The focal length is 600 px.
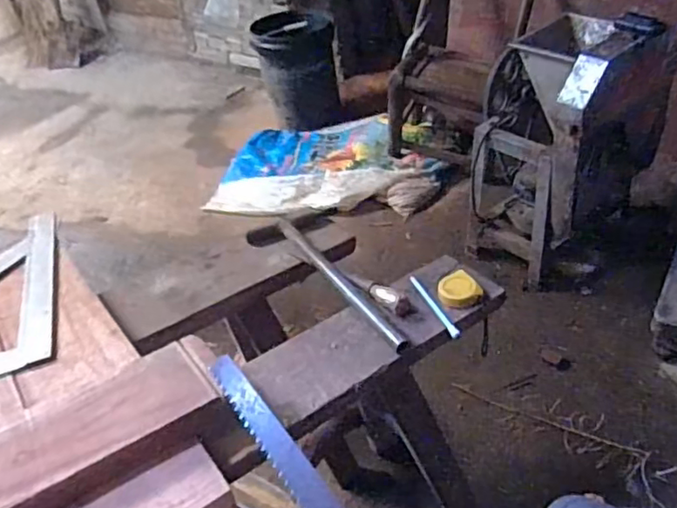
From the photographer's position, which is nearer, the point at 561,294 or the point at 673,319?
the point at 673,319

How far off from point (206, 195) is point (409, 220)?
0.74 meters

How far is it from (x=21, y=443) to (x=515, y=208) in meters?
1.28

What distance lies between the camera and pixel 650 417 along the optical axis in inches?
46.60

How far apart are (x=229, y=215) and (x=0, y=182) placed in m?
1.04

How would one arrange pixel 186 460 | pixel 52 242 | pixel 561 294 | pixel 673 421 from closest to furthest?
pixel 186 460
pixel 52 242
pixel 673 421
pixel 561 294

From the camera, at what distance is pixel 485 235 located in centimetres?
162.0

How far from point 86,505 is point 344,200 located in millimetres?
1411

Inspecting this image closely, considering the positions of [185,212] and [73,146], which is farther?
[73,146]

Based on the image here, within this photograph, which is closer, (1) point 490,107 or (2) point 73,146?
(1) point 490,107

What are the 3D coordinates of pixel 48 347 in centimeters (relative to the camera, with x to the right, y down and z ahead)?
(-37.1, 12.2, 83.0)

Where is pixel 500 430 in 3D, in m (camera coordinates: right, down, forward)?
(0.339, 0.369, 1.200)

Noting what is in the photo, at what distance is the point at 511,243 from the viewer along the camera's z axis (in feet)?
5.17

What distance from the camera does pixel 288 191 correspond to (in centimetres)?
203.7

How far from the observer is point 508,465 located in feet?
3.70

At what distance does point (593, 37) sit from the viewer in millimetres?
1345

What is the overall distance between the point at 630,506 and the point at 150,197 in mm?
1842

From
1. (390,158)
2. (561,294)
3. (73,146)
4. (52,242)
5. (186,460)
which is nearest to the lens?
(186,460)

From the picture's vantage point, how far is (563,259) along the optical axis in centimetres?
149.6

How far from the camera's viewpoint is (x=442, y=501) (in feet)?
3.42

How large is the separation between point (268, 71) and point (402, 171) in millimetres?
691

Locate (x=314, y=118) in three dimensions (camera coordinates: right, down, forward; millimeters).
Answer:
(-84, -530, 2382)

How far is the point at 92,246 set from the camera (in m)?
2.00
